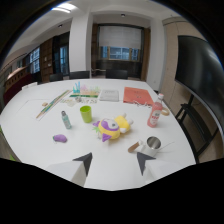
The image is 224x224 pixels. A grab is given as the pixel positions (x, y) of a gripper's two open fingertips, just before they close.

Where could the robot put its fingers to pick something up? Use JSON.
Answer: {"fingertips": [[60, 116], [68, 116]]}

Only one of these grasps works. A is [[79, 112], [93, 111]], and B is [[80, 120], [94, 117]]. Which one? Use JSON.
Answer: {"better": "A", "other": "misses"}

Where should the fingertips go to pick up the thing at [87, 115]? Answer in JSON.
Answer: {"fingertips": [[79, 113], [93, 111]]}

